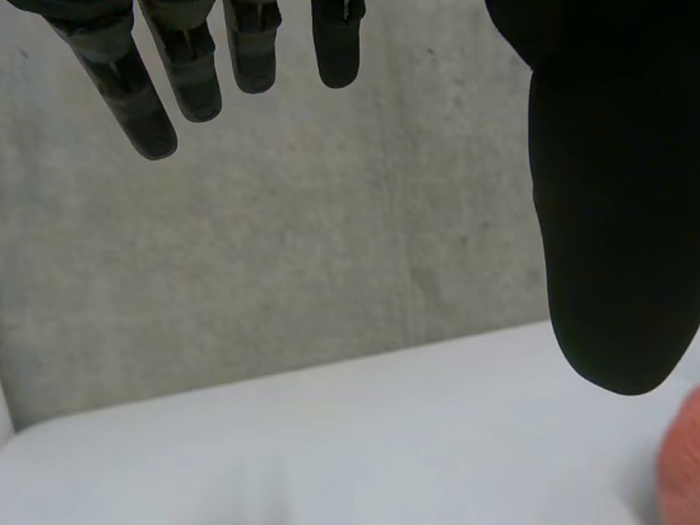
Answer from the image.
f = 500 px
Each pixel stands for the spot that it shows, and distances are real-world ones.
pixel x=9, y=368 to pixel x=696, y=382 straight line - 0.839 m
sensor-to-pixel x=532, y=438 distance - 0.462 m
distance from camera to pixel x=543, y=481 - 0.397 m
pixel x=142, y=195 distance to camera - 0.667 m
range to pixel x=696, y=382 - 0.522 m
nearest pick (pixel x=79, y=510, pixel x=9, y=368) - Pixel x=79, y=510
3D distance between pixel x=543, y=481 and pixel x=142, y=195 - 0.576 m
